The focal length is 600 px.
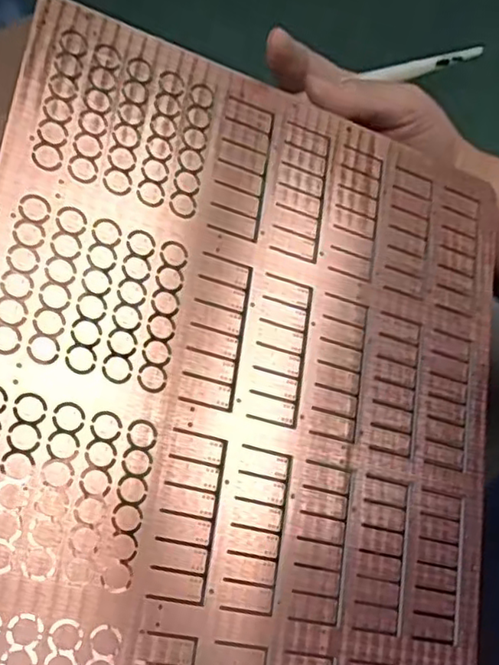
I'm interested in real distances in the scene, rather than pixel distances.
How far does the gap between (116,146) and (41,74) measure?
40mm

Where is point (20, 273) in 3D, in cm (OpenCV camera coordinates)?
(-9.0, -2.0, 23.6)

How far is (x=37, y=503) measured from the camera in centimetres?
20.7

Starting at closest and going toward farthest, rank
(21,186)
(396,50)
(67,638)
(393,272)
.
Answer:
1. (67,638)
2. (21,186)
3. (393,272)
4. (396,50)

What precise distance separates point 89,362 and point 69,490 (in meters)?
0.05

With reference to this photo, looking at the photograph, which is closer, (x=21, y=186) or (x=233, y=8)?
(x=21, y=186)

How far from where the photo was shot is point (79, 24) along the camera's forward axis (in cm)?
28.8

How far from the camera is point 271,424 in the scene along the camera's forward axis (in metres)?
0.26

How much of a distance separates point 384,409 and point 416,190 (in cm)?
11.8

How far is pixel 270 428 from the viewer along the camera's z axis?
0.838ft

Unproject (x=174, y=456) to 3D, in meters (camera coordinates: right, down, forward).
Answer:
(-0.031, 0.051, 0.234)

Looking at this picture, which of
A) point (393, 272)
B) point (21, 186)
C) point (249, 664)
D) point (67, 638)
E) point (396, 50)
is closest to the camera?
point (67, 638)

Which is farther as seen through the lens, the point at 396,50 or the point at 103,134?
the point at 396,50

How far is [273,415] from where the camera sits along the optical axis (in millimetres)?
259

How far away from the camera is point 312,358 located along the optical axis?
0.908 ft

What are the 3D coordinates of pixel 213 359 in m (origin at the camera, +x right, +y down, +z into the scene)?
(-0.017, 0.014, 0.257)

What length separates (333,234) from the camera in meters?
0.30

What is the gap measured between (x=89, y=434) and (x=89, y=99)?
144mm

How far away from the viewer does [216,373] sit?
255 millimetres

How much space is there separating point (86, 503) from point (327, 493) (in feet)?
0.34

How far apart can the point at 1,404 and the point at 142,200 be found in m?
0.11

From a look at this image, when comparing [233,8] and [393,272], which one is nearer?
[393,272]

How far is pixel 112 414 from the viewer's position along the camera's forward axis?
230 mm
